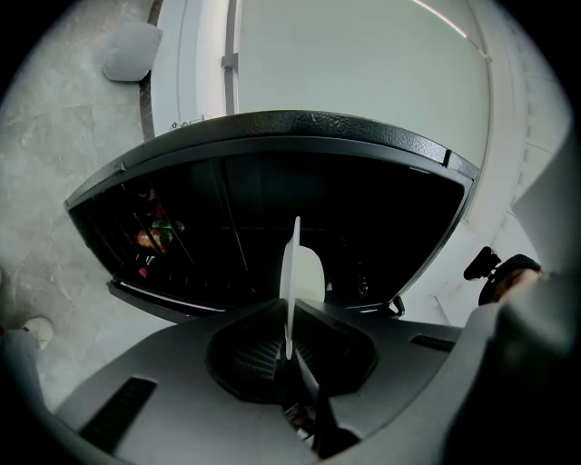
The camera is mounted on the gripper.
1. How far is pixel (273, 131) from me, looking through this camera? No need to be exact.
about 88 millimeters
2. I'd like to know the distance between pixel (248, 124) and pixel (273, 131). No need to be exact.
about 20 millimeters
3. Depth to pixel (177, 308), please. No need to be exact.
about 254 millimeters
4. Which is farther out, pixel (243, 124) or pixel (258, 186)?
pixel (258, 186)
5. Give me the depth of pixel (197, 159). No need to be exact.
about 97 millimeters
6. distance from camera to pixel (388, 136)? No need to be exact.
about 86 millimeters
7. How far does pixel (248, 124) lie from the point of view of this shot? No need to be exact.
about 85 millimeters
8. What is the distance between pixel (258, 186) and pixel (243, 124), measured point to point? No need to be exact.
about 307 millimeters
